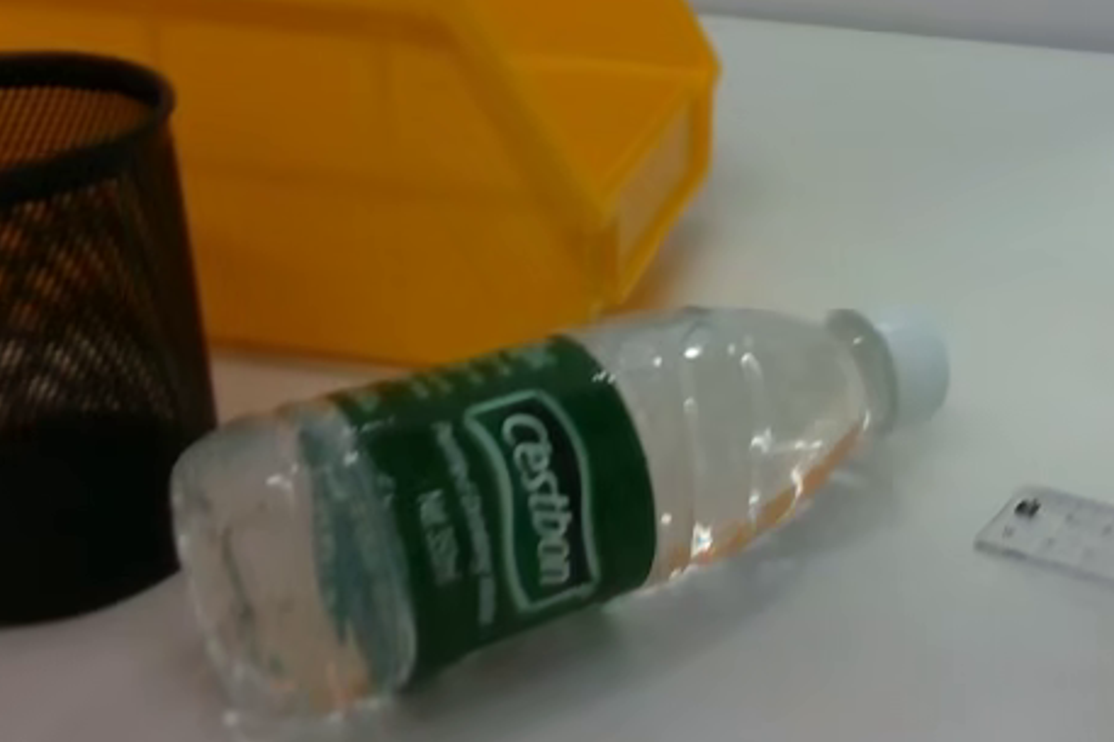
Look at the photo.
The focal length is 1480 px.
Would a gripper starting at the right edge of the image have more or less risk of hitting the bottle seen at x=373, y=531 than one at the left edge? less
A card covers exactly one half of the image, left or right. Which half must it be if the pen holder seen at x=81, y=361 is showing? right
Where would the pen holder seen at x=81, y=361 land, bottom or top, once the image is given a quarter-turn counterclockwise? bottom
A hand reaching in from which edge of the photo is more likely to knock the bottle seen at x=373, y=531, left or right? left
